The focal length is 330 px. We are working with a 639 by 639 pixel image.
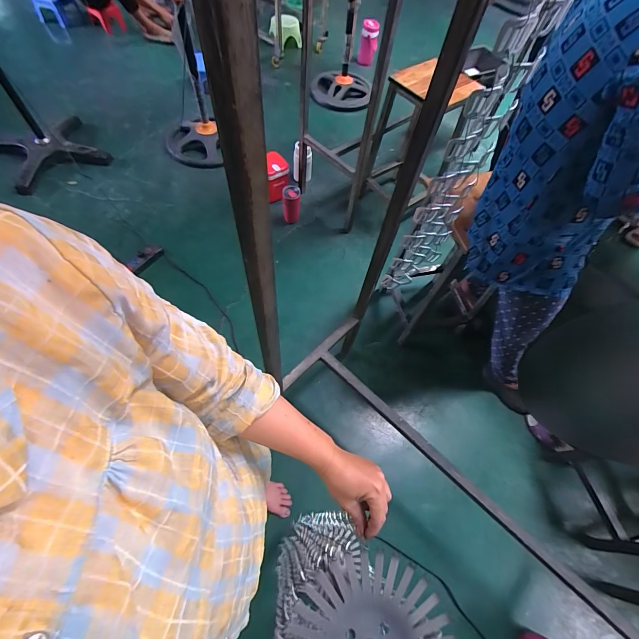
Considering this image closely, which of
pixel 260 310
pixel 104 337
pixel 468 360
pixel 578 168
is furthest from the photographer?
pixel 468 360

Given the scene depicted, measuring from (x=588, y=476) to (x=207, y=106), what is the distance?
7.857ft

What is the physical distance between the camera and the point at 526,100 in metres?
0.63

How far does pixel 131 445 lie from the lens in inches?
8.35

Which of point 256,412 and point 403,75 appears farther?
point 403,75

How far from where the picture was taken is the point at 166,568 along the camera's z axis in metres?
0.21

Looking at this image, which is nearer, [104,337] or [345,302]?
[104,337]

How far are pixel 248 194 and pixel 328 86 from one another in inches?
98.63

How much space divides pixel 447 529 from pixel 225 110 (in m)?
1.35

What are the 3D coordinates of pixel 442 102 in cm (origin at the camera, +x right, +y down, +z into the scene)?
(19.0, -33.5, 50.6)

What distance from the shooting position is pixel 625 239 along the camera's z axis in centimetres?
174.6

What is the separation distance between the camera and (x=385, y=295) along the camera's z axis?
5.041 feet

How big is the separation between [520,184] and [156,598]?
0.87 meters

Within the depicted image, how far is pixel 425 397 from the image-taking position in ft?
4.30

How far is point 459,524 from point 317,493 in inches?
19.84

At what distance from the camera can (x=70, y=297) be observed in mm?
190

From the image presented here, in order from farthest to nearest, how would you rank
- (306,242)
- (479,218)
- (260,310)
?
(306,242), (479,218), (260,310)

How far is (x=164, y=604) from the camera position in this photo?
20.5 cm

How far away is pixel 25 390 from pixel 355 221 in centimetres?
179.3

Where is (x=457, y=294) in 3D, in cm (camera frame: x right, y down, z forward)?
(59.7, -10.6, 141.9)

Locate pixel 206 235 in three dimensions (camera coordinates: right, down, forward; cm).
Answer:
(-58.9, -43.9, 170.5)

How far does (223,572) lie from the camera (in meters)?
0.31

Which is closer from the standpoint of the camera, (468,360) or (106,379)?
(106,379)
